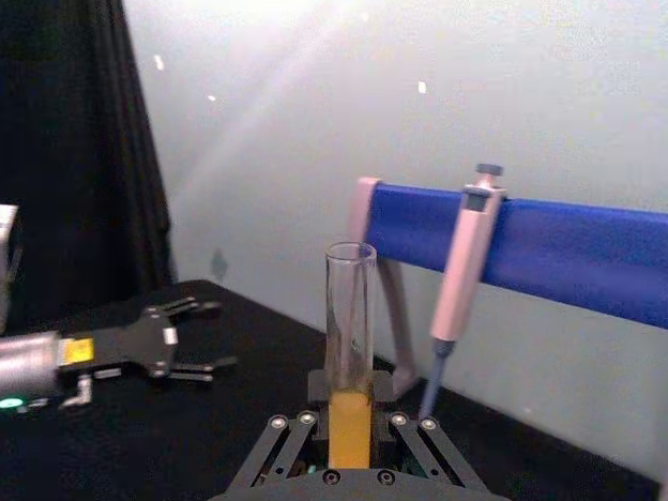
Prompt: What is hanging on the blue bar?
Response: a pipette

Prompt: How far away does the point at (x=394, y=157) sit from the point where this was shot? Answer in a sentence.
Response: The distance from the camera to the point at (x=394, y=157) is 20.2 inches.

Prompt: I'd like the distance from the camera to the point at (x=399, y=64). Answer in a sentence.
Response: The camera sees the point at (x=399, y=64) at a depth of 18.7 inches.

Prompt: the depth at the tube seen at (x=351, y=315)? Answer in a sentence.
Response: Measured from the camera, the tube seen at (x=351, y=315) is 5.2 inches away.

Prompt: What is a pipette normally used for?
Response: transferring small amounts of liquid

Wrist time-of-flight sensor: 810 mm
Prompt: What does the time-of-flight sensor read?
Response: 810 mm

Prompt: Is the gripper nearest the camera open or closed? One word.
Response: closed

